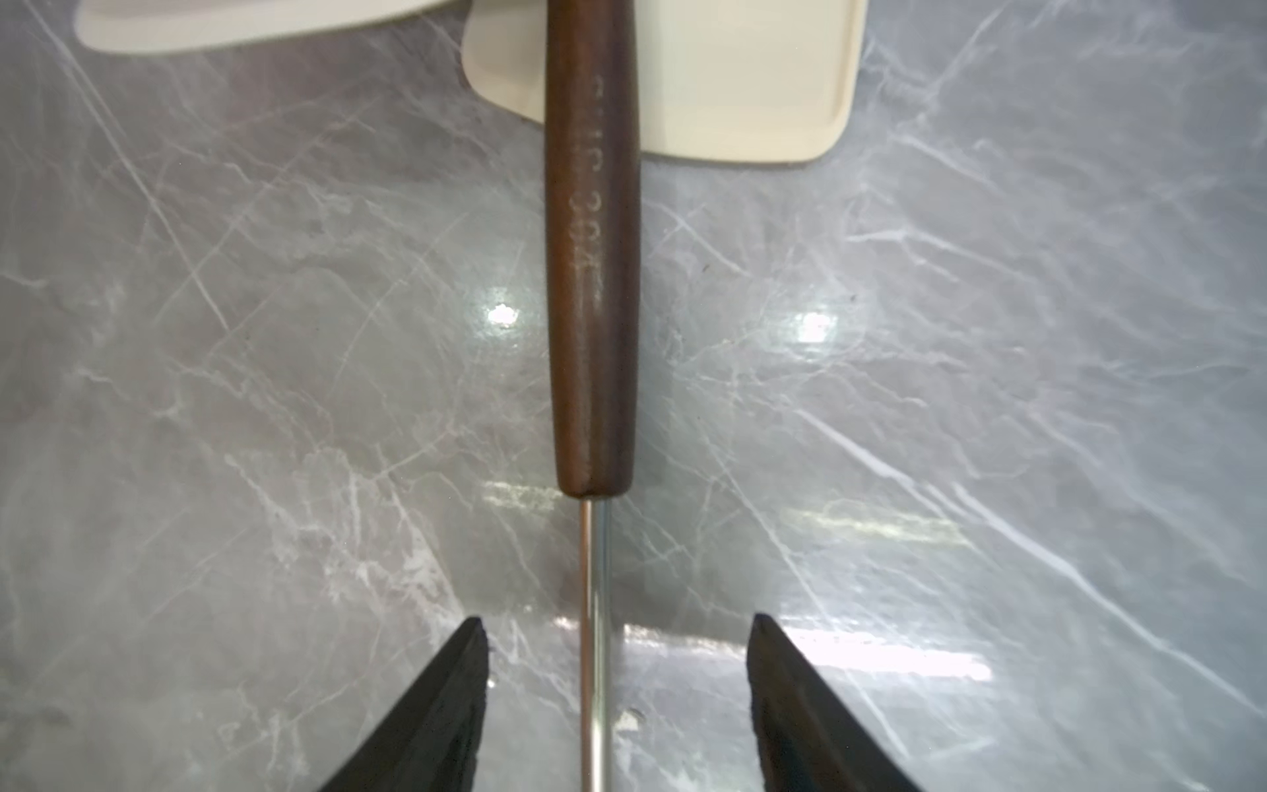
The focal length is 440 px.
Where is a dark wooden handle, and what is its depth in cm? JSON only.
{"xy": [591, 61], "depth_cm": 9.4}
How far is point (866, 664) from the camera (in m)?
0.112
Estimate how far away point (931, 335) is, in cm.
10.7
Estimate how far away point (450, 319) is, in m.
0.123
